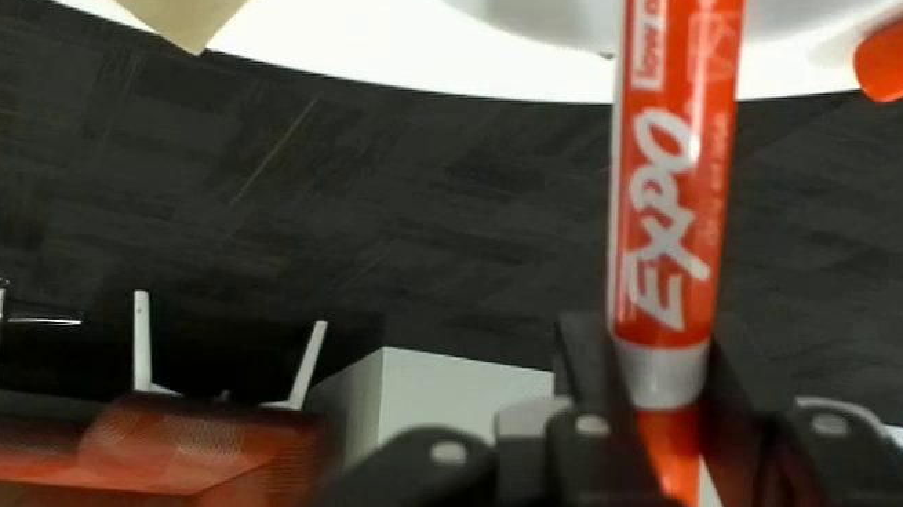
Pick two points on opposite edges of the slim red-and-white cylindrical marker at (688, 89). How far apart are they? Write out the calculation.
Physical size ≈ 1.5 cm
Edges: (617, 87), (734, 91)
Apparent size = √((734 − 617)² + (91 − 87)²) = 117 px
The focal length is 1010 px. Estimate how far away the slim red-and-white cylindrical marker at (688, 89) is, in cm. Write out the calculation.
Distance = focal length × physical size ÷ apparent size = 1010 × 1.5 ÷ 117 = 12.9 cm
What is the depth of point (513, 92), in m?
0.381
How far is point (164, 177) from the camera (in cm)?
236.1
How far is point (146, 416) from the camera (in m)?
3.594
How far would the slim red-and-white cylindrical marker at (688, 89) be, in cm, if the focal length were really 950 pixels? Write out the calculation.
Distance = focal length × physical size ÷ apparent size = 950 × 1.5 ÷ 117 = 12.2 cm
